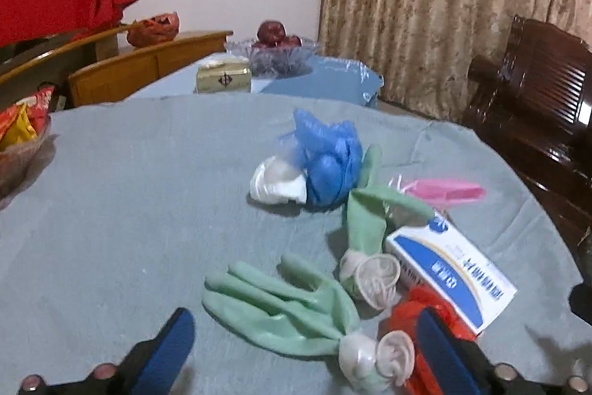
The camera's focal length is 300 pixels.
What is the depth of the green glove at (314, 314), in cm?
20.2
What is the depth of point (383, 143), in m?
0.413
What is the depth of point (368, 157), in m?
0.274
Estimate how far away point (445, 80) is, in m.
1.779
